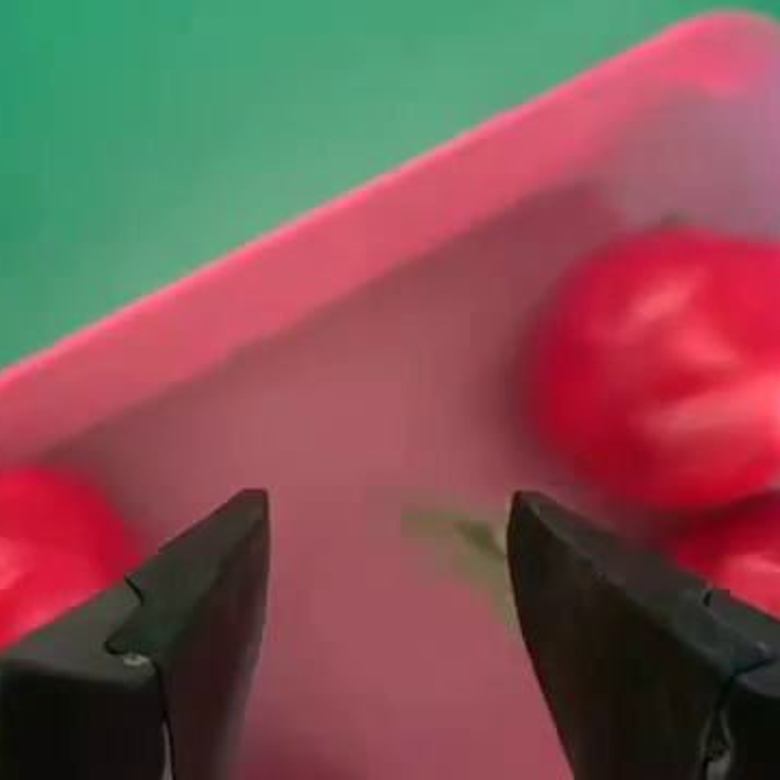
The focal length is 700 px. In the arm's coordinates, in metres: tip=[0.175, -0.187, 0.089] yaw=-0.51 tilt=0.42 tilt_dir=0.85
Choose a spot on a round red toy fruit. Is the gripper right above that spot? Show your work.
Round red toy fruit: pixel (690, 345)
Spot straight below the gripper: (306, 483)
Offset right in the image ≈ 0.082 m
Offset up in the image ≈ 0.034 m
Image right, in the arm's axes = (cos(yaw), sin(yaw)) = (cos(-0.51), sin(-0.51)) = (0.873, -0.488)
Image up, in the arm's axes = (-sin(yaw), cos(yaw)) = (0.488, 0.873)
Move = offset right · image right + offset up · image up = 0.082 · (0.873, -0.488) + 0.034 · (0.488, 0.873) = (0.088, -0.010) m
Target = tip + move = (0.175, -0.187) + (0.088, -0.010) = (0.263, -0.197) m
Distance to move = √(0.088² + (-0.010)²) = 0.089 m
Lined up (within 0.02 m)? 0.089 ≥ 0.02, so no
